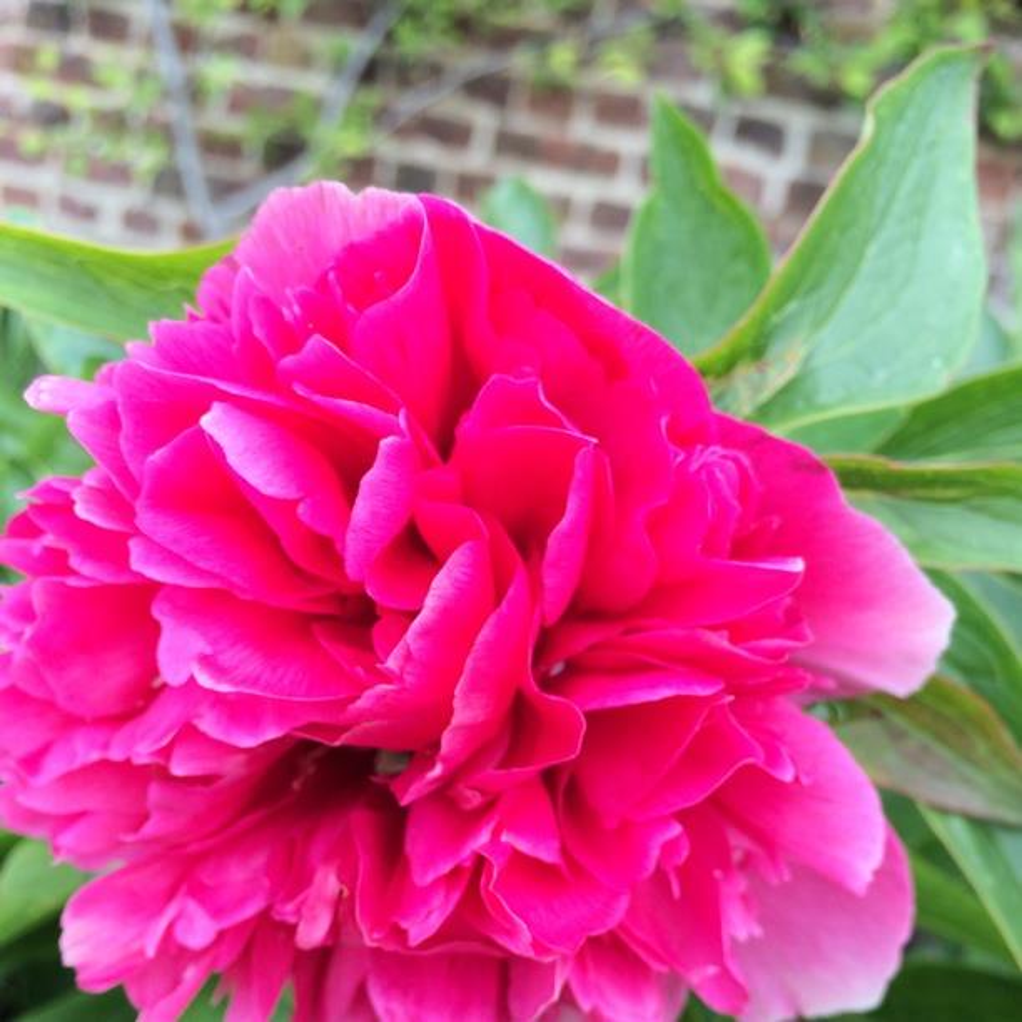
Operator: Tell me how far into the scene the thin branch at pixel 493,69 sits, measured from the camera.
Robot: 340.2cm
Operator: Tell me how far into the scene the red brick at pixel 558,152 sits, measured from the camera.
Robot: 335.7cm
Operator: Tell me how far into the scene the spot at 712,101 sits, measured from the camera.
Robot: 331.3cm
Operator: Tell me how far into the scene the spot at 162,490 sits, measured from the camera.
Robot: 93.6cm
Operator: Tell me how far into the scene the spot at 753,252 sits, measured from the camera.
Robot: 132.1cm
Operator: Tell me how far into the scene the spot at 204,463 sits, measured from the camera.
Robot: 94.5cm
